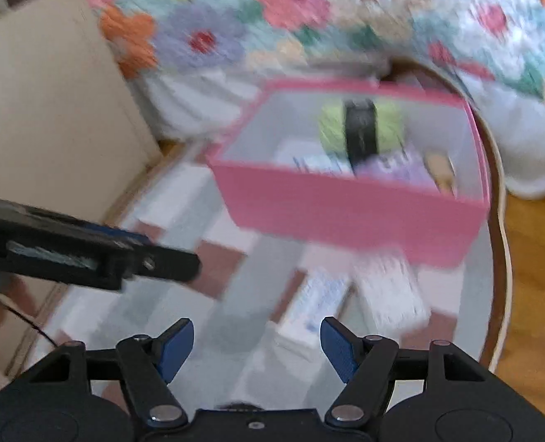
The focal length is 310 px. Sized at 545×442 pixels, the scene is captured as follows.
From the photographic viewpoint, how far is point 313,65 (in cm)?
46.6

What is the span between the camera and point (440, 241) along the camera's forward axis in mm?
264

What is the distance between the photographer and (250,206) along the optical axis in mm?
343

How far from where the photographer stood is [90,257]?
111 millimetres

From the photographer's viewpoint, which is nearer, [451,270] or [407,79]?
[451,270]

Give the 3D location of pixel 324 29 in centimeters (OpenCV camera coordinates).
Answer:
(8.2, -29.9, 40.4)

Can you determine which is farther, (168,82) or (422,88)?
(168,82)

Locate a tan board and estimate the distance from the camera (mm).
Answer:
(40, 113), 313 mm

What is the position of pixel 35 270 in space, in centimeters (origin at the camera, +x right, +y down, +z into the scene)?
(-9.1, 1.6, 9.1)

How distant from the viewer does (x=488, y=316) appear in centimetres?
25.1

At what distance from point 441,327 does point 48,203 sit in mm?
515

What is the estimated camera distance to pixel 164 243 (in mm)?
396

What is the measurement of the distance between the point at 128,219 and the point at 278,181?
277 millimetres

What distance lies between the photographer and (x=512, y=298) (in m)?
0.259

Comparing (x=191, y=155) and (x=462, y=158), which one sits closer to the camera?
(x=462, y=158)

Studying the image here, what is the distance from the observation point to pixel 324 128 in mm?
385

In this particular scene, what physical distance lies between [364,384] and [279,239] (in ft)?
0.990

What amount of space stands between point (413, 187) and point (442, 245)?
0.076m
